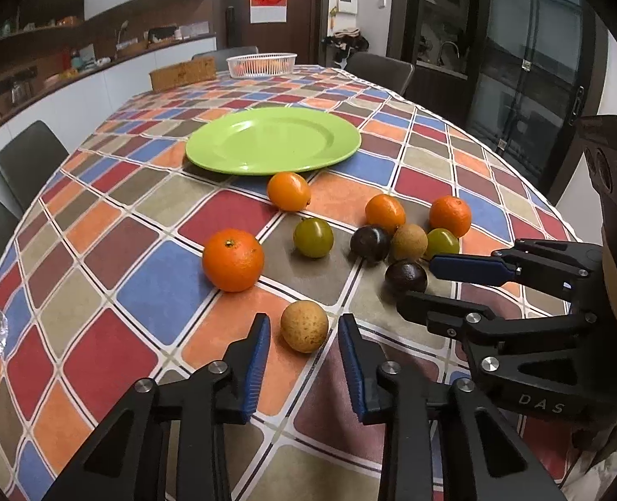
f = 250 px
- the spot at (250, 451) z distance from camera: 9.6 cm
- camera range to the spot at (455, 182): 27.7 cm
- the spot at (198, 177) vs the spot at (171, 60) nearer camera: the spot at (198, 177)
- sensor-to-spot at (327, 122) distance: 33.4 cm
- the spot at (240, 100) depth estimate: 48.2 cm
- depth to the spot at (376, 446): 9.9 cm
